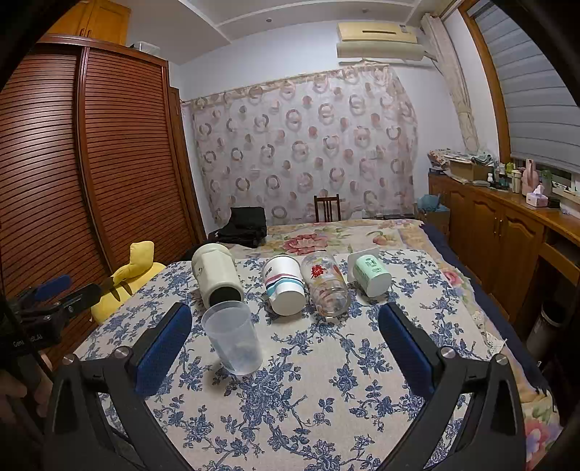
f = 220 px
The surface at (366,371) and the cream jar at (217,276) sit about 25.7 cm from each other.
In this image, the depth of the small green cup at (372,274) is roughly 32.0 cm.
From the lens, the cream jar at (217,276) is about 34.4 cm away.
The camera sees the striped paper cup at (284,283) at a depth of 32.7 cm.
